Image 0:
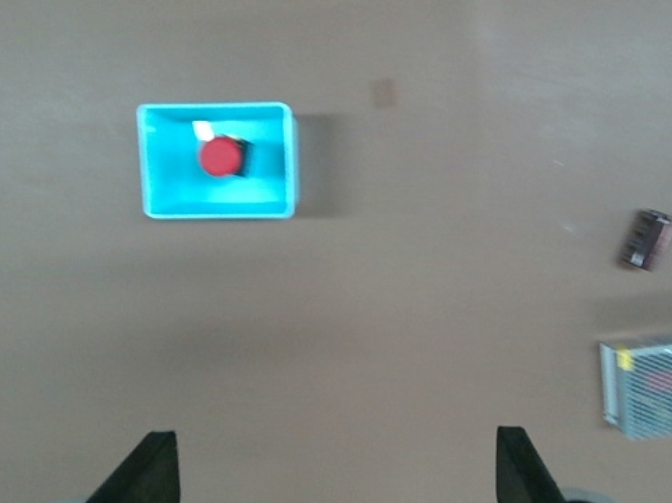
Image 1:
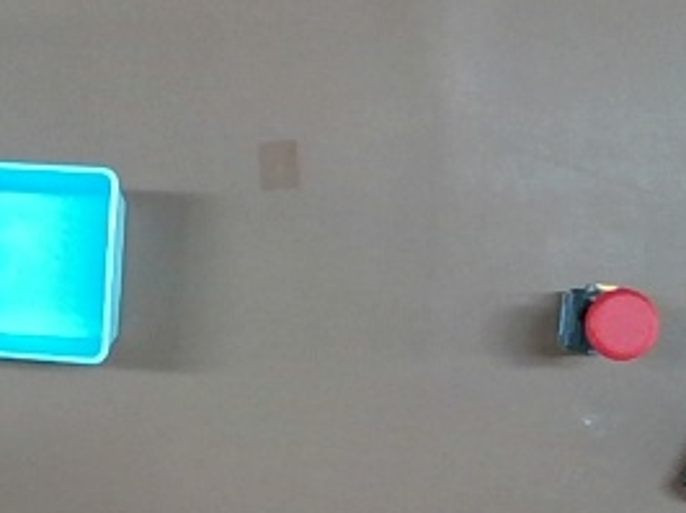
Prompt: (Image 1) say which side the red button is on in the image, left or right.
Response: right

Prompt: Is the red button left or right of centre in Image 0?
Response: left

